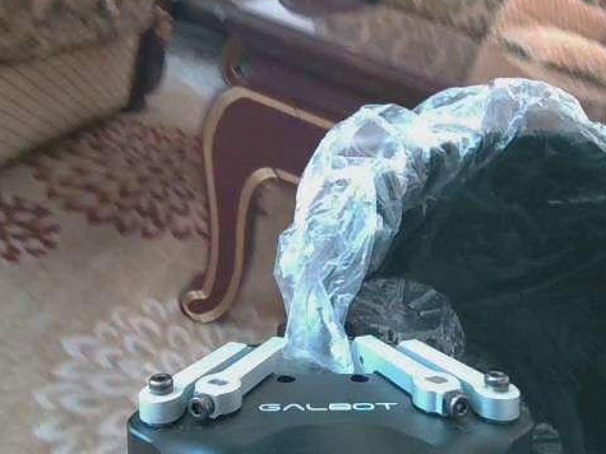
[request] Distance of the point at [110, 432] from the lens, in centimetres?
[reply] 64.5 cm
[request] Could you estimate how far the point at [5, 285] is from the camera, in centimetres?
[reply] 78.6 cm
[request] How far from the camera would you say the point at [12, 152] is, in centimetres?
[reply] 97.9 cm
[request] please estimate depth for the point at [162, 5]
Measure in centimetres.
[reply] 129.0 cm
